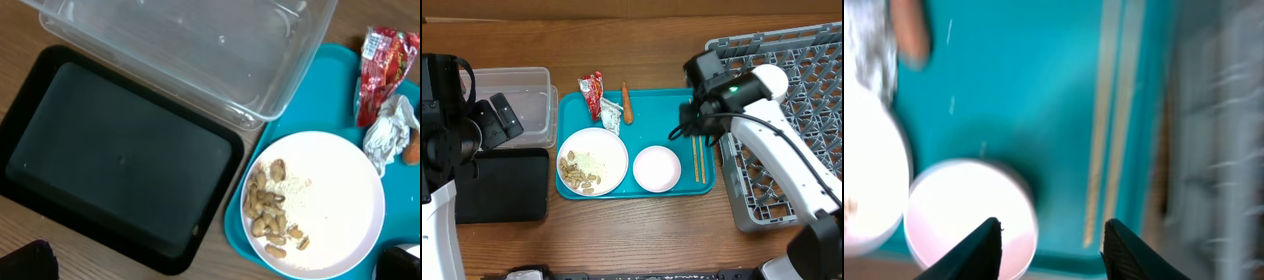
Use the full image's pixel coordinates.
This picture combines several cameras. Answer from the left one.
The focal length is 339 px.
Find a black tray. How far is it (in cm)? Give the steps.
Pixel: (108, 150)
Opposite edges: (9, 109), (215, 211)
Size in pixels = √((215 - 9)² + (211 - 109)²) = 230 px
Real size ≈ 28.4 cm
Distance = focal length · real size / size in pixels = 339 · 28.4 / 230 = 41.9 cm
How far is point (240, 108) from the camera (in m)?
0.360
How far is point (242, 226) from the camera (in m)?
0.433
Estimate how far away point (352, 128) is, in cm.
45.4
